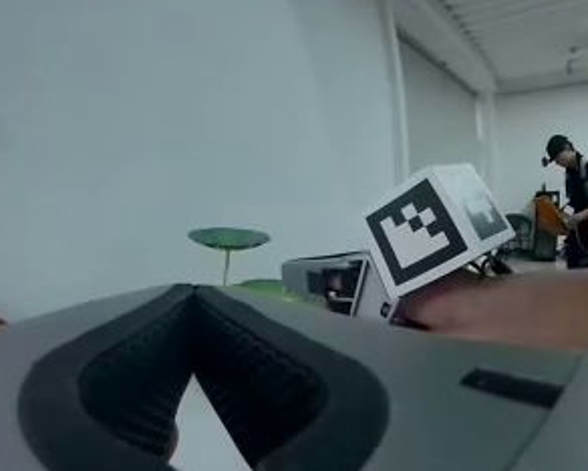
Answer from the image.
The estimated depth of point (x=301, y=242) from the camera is 123.2 cm.
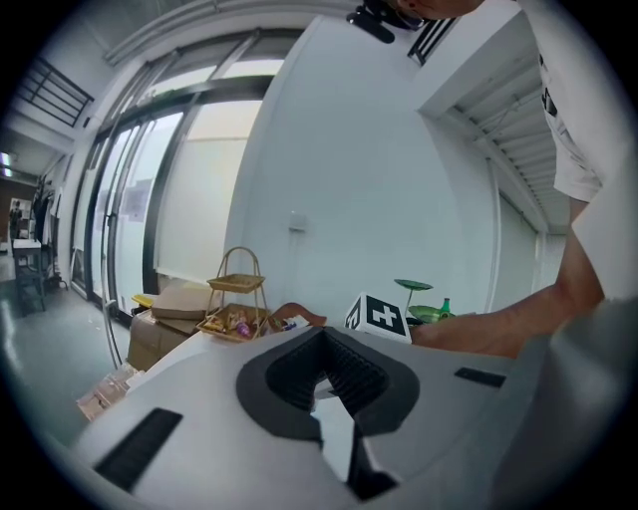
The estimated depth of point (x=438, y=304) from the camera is 92.9 cm.
